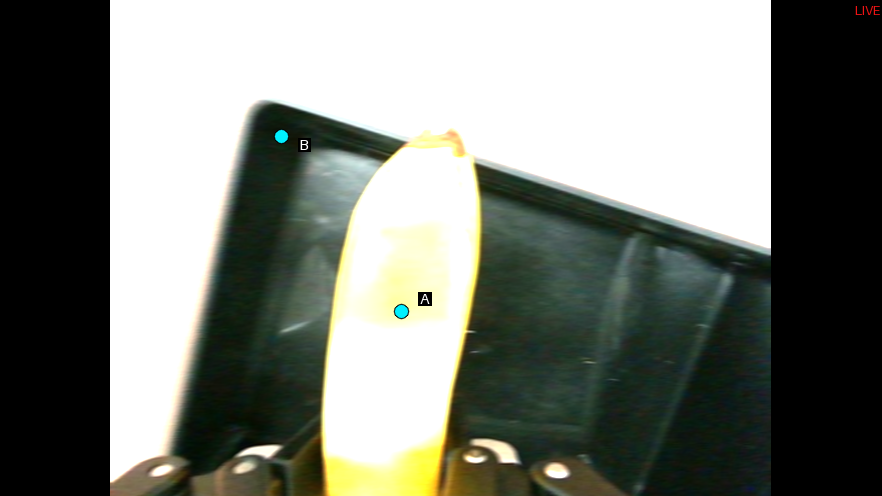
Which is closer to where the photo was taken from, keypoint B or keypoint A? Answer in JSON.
{"answer": "keypoint A"}
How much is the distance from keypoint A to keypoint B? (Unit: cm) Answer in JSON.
{"answer_cm": 18.2}
